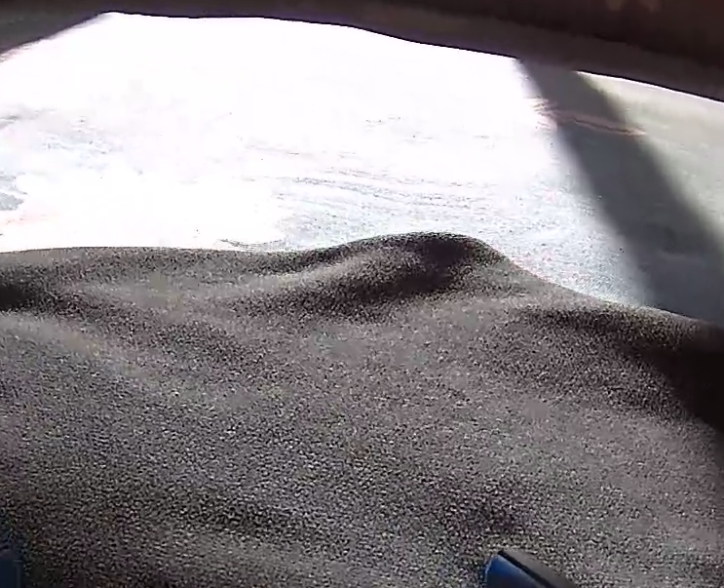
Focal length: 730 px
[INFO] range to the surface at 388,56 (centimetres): 59.9
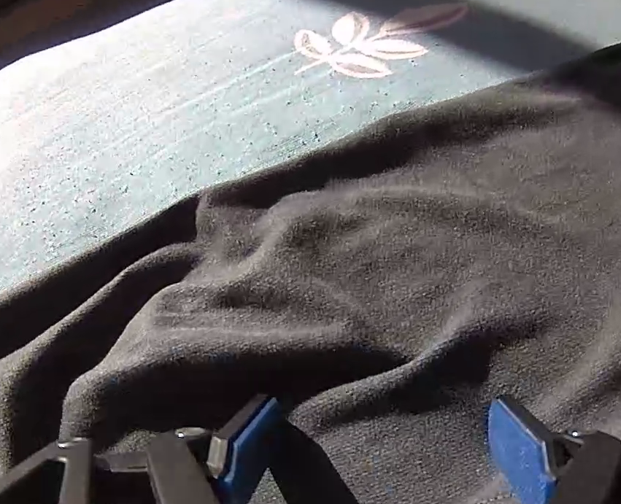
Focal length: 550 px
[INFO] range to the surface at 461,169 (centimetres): 22.8
